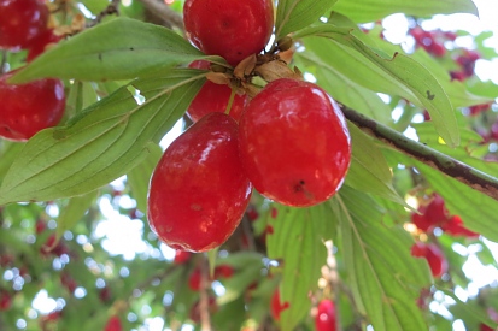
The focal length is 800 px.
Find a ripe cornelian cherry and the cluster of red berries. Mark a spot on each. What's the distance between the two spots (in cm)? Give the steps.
Ripe cornelian cherry: at (199, 187), depth ~ 10.5 cm
Cluster of red berries: at (250, 147), depth ~ 10.1 cm
Offset across the image ~ 0.9 cm
Depth offset = 10.5 - 10.1 = 0.4 cm
Distance = sqrt(offset across the image**2 + depth offset**2) = sqrt(0.9**2 + 0.4**2) = 1.0 cm
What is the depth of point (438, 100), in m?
0.11
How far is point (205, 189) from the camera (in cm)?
10.5
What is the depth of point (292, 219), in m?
0.18
